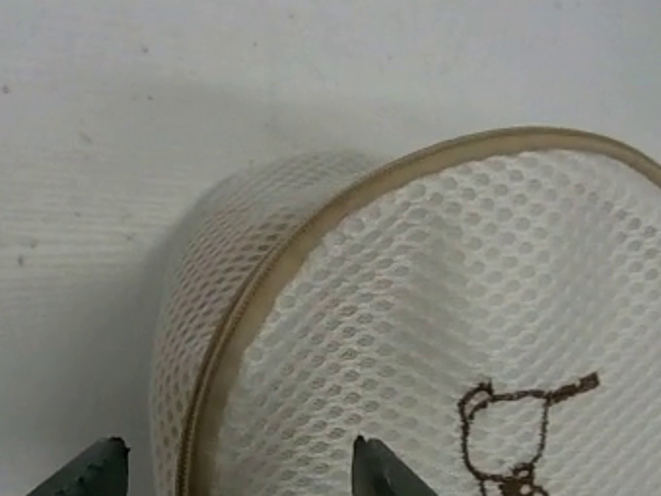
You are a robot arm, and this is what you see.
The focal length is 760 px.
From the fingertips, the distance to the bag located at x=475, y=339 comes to 2 inches.
